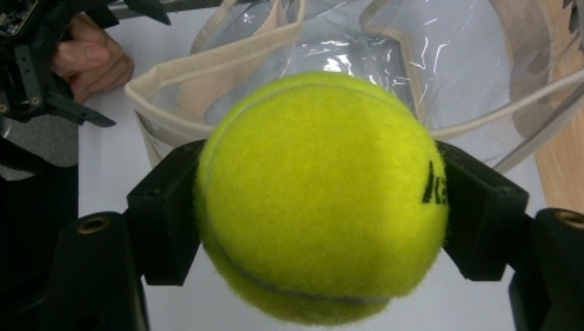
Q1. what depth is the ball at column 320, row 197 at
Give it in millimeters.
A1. The camera is 68 millimeters from the ball at column 320, row 197.

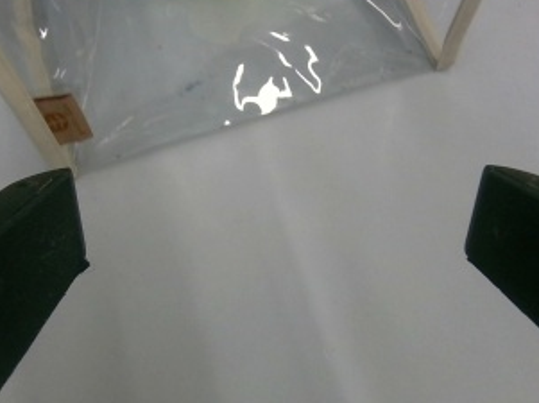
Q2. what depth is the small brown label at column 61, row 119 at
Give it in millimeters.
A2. The camera is 193 millimeters from the small brown label at column 61, row 119.

